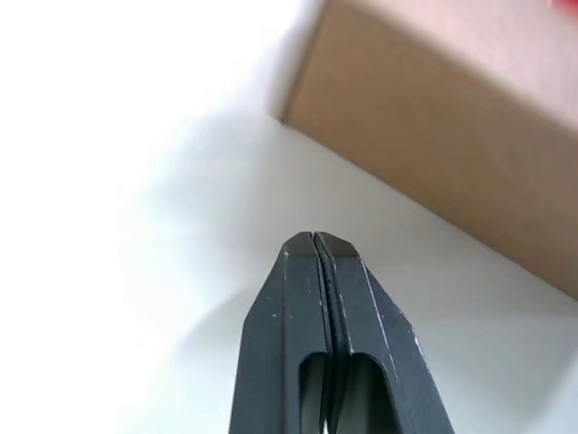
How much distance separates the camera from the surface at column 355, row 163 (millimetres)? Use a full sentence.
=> Measured from the camera, the surface at column 355, row 163 is 118 millimetres away.
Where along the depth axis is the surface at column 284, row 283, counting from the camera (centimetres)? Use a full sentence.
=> Relative to the camera, the surface at column 284, row 283 sits at a depth of 6.8 centimetres.
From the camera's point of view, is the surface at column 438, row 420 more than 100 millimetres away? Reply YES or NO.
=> NO.
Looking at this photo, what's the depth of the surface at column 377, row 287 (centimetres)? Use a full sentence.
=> The estimated depth of the surface at column 377, row 287 from the camera is 6.9 centimetres.
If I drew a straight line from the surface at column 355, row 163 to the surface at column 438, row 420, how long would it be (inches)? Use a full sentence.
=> Measured in 3D, the distance from the surface at column 355, row 163 to the surface at column 438, row 420 is 3.2 inches.
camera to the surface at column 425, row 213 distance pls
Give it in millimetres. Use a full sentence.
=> The camera is separated from the surface at column 425, row 213 by 116 millimetres.
